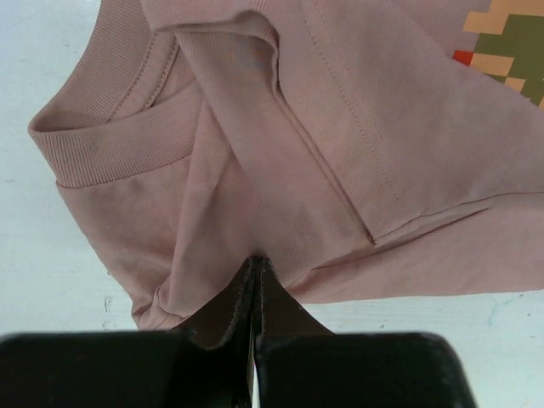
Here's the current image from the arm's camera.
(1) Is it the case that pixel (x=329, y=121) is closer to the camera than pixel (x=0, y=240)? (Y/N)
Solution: Y
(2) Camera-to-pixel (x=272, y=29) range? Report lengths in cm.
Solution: around 11.0 centimetres
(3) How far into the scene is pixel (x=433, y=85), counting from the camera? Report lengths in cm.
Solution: around 12.3 centimetres
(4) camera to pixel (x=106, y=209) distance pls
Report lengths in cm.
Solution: around 13.7 centimetres
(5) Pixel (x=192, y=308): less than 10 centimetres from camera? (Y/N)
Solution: N
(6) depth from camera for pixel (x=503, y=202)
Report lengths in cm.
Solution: around 14.9 centimetres
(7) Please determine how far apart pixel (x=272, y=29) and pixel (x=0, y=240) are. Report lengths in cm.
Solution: around 15.5 centimetres
